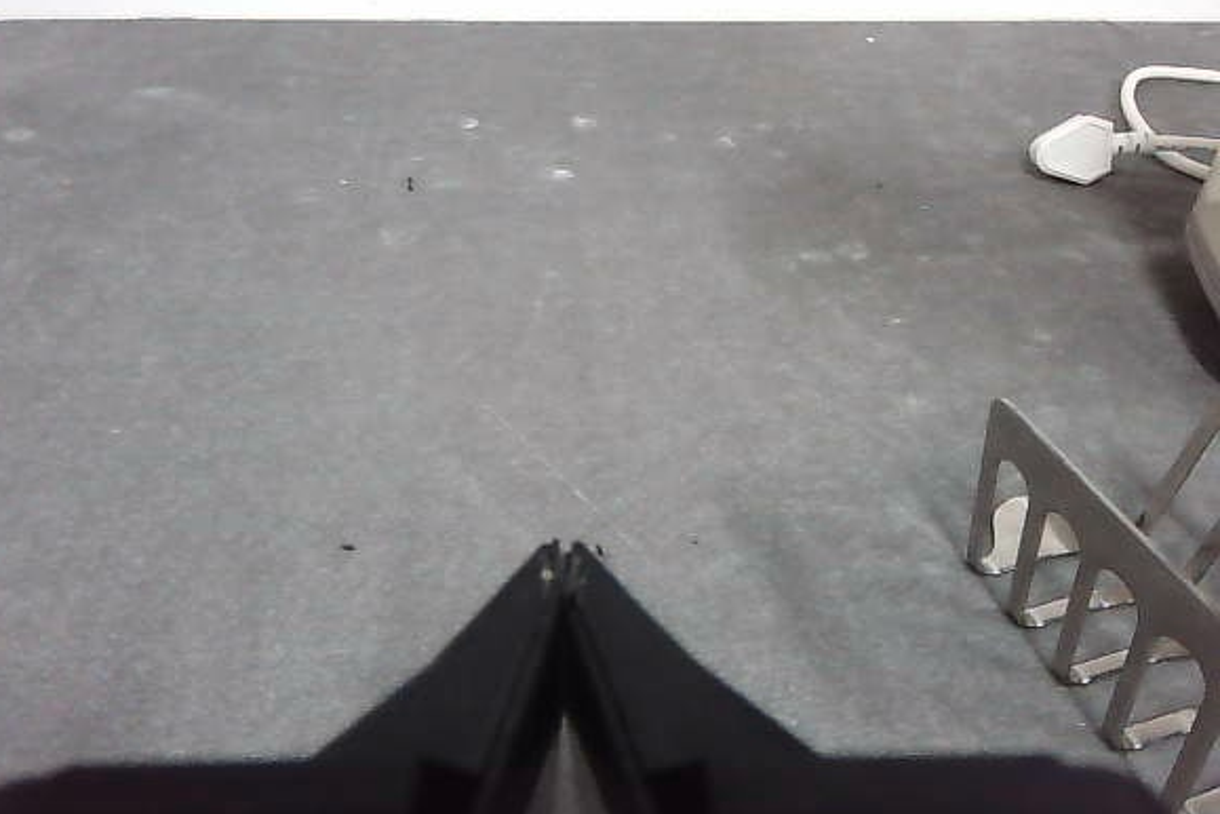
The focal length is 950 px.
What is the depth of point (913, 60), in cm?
64.3
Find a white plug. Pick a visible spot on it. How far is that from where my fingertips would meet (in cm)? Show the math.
Where the fingertips would meet: pixel (569, 610), depth ≈ 12.3 cm
White plug: pixel (1077, 148), depth ≈ 48.7 cm
Forward = object depth - fingertip depth = 48.7 - 12.3 = 36.4 cm
Right of the fingertips ≈ 26.0 cm
Down from the fingertips ≈ -14.7 cm
Straight-line distance = √(forward² + right² + down²) = √(36.4² + 26.0² + (-14.7)²) = 47.1 cm
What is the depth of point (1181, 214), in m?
0.462
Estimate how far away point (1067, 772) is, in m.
0.056
